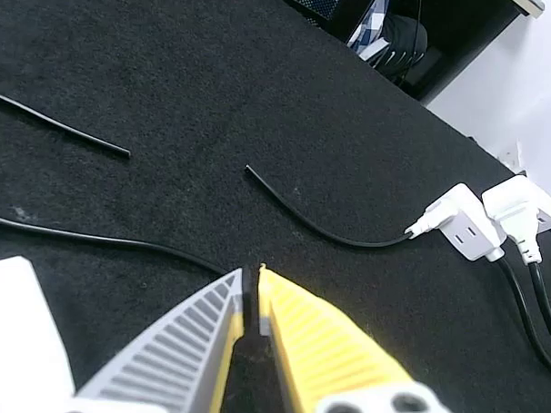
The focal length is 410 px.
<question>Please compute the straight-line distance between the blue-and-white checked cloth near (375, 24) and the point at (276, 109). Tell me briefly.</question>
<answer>Just about 0.559 m.</answer>
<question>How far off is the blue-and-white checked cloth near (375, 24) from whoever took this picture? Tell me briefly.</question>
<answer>0.747 m, roughly.</answer>
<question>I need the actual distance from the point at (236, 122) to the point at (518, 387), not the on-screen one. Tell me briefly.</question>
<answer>Somewhere around 0.235 m.</answer>
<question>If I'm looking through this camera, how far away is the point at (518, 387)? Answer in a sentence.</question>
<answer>It's 0.250 m away.</answer>
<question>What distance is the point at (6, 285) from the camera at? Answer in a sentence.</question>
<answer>Its depth is about 0.126 m.</answer>
